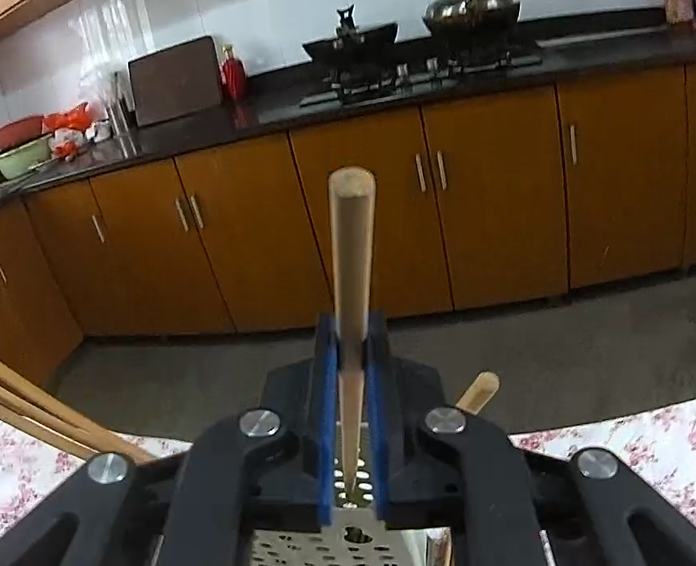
| the spot at pixel column 385, row 212 z-depth | 1.42 metres. |
| Euclidean the spot at pixel column 385, row 212–the spot at pixel column 126, row 353 | 1.23 metres. |
| estimated depth of the spot at pixel column 87, row 70 | 1.89 metres. |
| farther from camera (the spot at pixel column 465, row 358 vs the spot at pixel column 126, row 353) | The spot at pixel column 126, row 353. |
| the spot at pixel column 666, row 174 camera range | 1.22 metres. |
